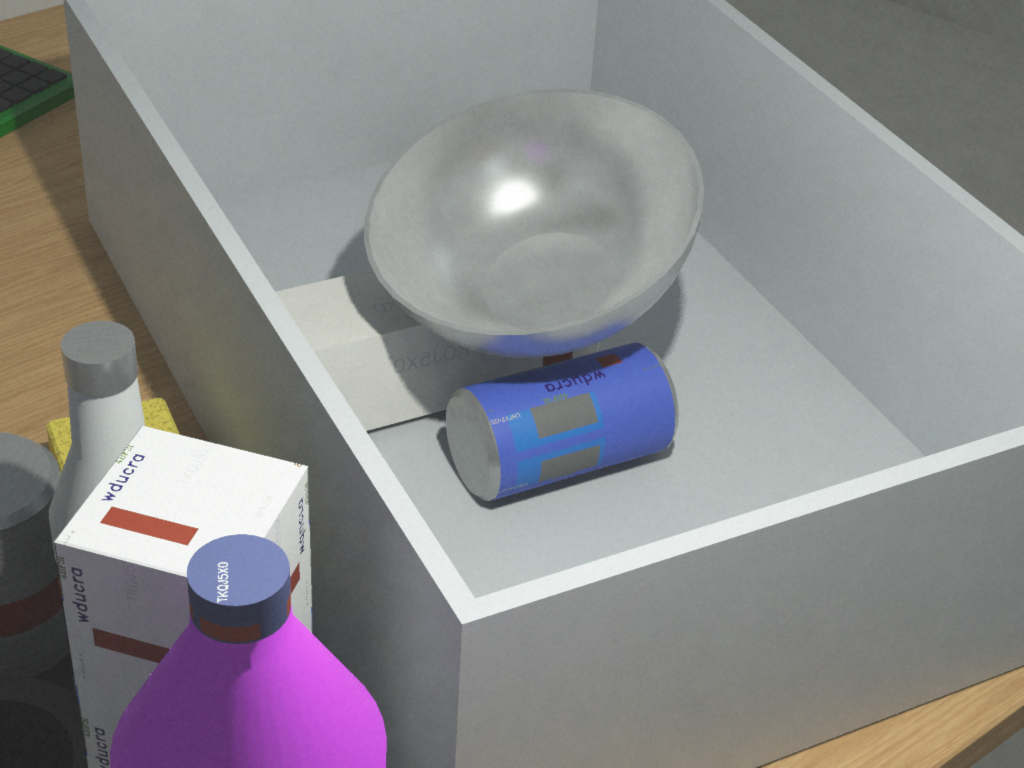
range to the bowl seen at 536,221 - 1.049 m
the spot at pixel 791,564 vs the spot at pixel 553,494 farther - The spot at pixel 553,494
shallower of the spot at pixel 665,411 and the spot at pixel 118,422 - The spot at pixel 118,422
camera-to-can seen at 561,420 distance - 0.964 m
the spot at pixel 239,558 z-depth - 0.510 m
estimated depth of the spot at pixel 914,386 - 1.036 m
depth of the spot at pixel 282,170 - 1.239 m
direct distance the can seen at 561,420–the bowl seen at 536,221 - 0.147 m
